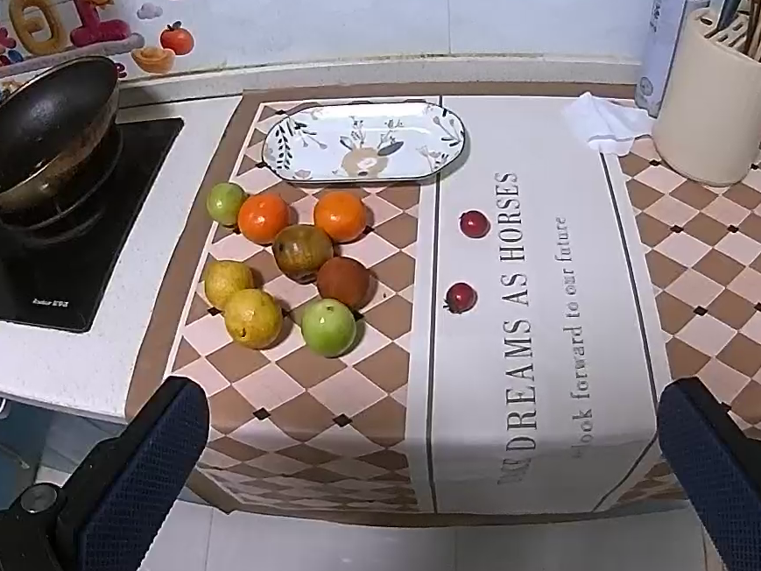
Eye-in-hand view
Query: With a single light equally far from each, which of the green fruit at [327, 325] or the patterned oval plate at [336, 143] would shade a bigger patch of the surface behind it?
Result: the patterned oval plate
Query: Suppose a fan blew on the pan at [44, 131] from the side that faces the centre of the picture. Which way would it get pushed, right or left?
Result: left
